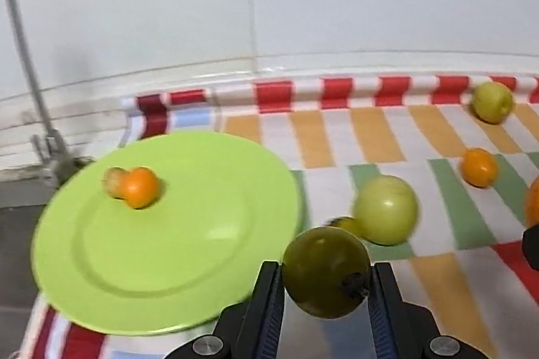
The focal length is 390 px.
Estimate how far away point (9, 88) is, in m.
0.371
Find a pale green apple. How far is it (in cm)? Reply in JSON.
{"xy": [384, 210], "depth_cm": 26.2}
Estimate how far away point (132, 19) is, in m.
0.363
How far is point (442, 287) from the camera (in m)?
0.247
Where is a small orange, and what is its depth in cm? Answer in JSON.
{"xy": [138, 186], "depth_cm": 28.7}
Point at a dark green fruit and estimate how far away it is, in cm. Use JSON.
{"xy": [326, 271], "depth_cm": 10.9}
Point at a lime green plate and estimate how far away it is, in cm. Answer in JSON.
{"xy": [203, 251], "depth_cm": 26.7}
